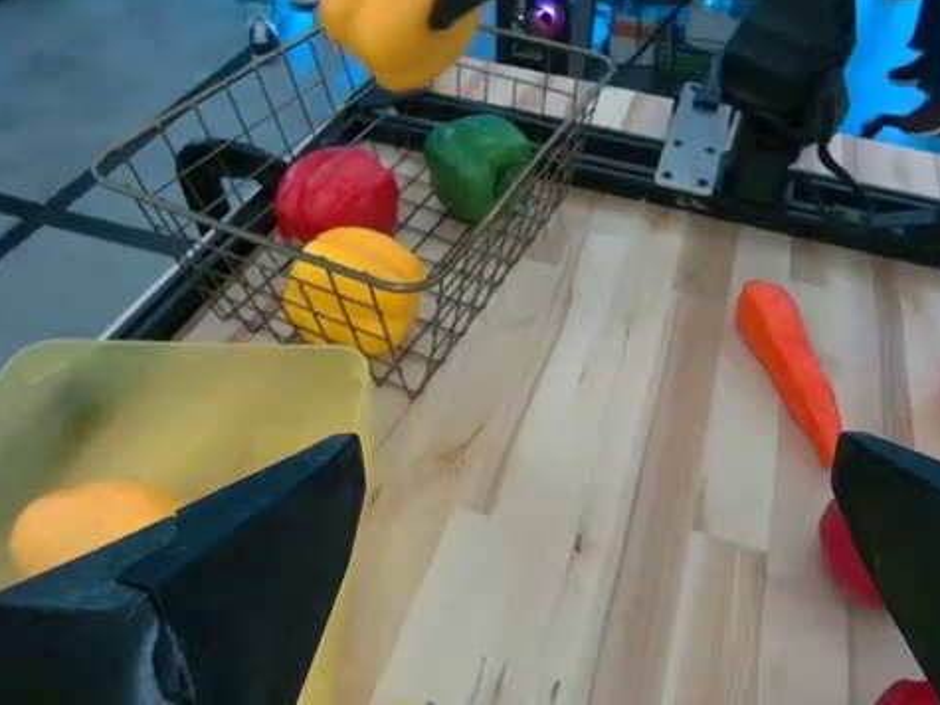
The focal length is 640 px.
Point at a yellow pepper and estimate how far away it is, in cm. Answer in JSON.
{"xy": [373, 22], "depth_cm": 30.4}
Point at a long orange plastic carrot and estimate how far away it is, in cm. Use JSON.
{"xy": [768, 317], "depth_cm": 43.4}
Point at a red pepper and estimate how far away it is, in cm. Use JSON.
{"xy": [339, 187], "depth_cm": 44.4}
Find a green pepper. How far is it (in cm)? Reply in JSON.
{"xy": [479, 153], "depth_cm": 48.1}
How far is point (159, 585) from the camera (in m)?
0.060
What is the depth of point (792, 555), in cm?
35.6
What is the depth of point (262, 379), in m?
0.363
